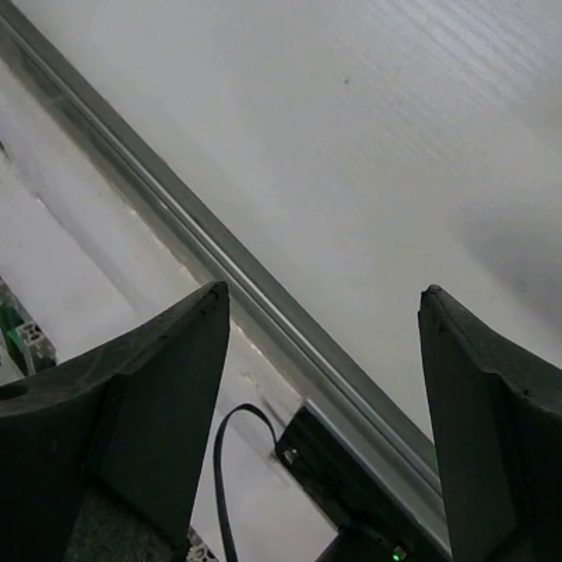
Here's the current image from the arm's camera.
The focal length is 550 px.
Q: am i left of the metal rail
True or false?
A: true
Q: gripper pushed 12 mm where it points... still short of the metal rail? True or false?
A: true
